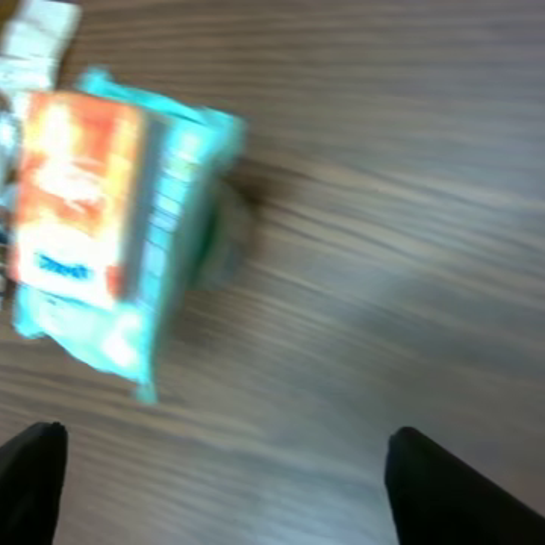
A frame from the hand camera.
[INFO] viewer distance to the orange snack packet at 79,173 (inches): 7.2
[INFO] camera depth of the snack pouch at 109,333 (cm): 21.3
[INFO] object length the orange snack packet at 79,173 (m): 0.076
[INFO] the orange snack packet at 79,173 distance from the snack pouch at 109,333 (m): 0.070
